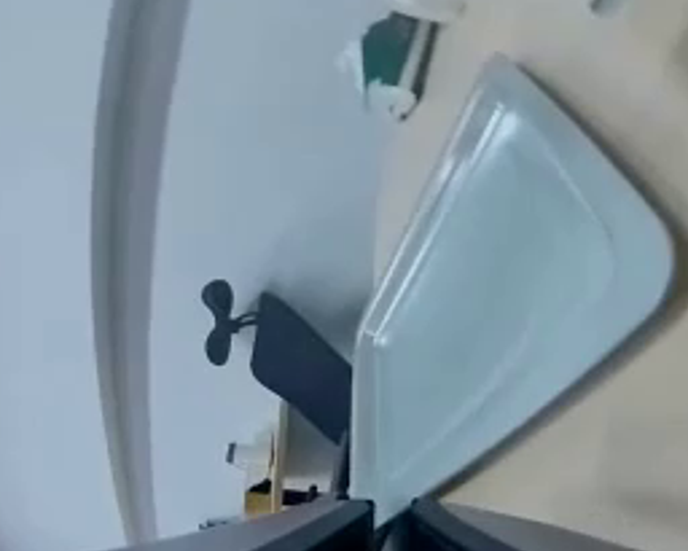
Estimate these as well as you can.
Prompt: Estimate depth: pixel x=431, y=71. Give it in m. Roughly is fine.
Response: 0.46 meters from the camera.

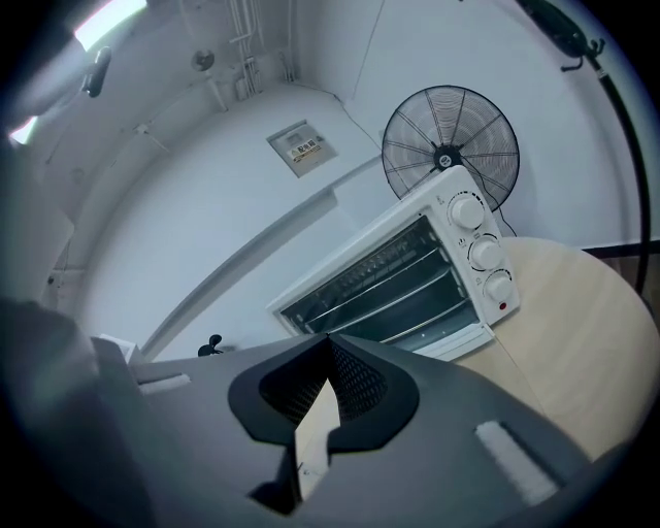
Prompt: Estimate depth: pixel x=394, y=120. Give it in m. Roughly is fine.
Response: 0.66 meters from the camera.

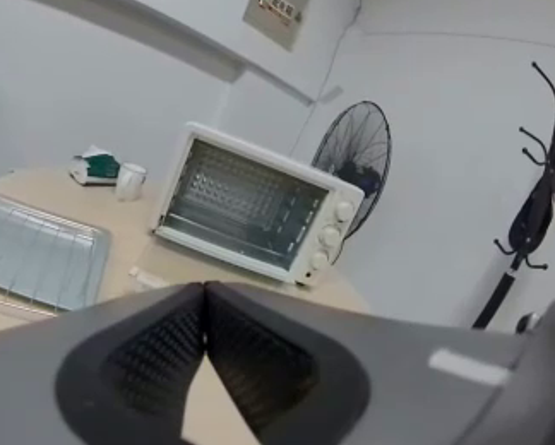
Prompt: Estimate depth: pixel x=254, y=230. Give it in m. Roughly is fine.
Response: 0.75 meters from the camera.

